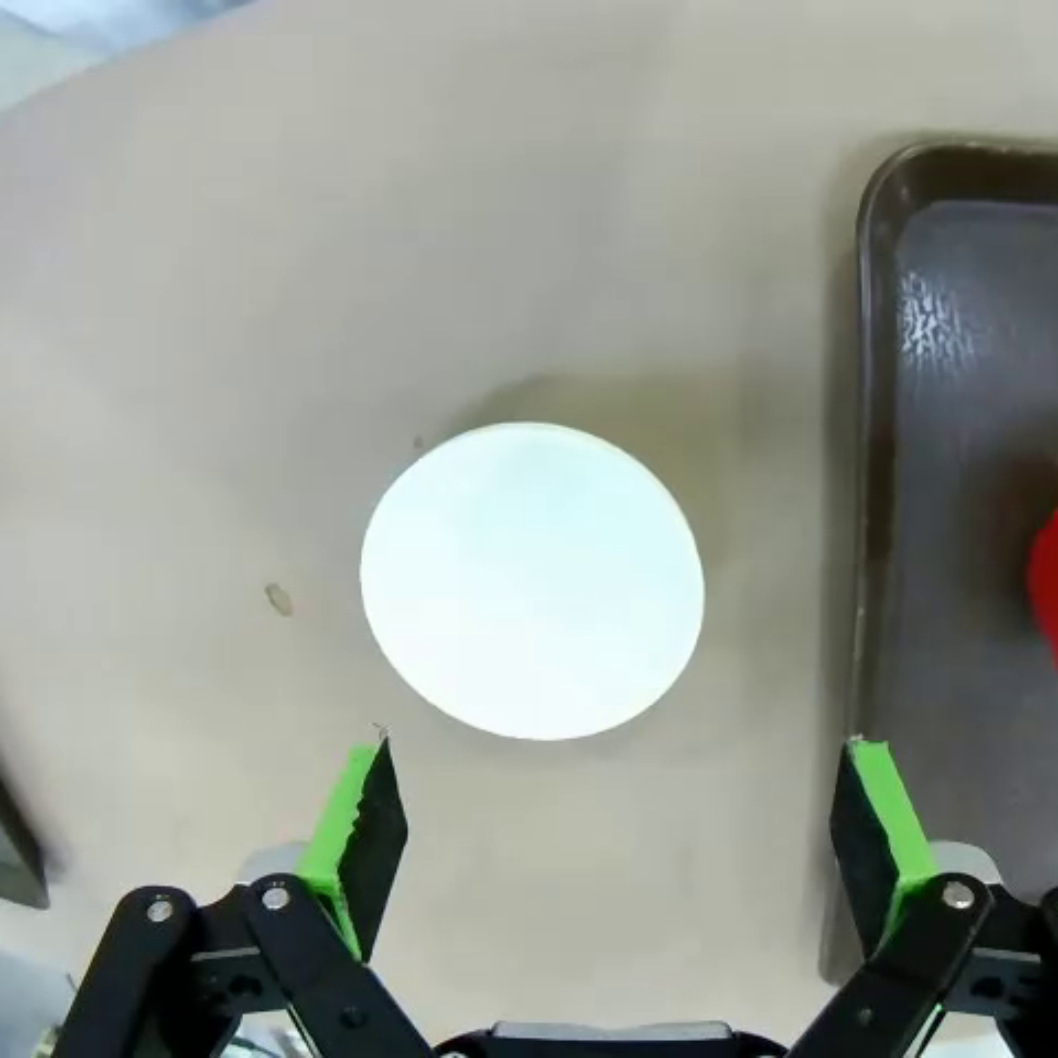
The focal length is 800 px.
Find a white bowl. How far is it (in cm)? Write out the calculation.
Location: (534, 571)
Opposite edges: (362, 581), (702, 581)
Apparent size = 702 − 362 = 340 px
Physical size ≈ 11.2 cm
Depth = focal length × physical size ÷ apparent size = 800 × 11.2 ÷ 340 = 26.4 cm
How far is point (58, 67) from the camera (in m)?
0.24
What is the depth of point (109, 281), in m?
0.27
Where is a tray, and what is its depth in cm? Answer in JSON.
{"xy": [1048, 320], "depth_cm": 24.4}
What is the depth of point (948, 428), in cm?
26.6
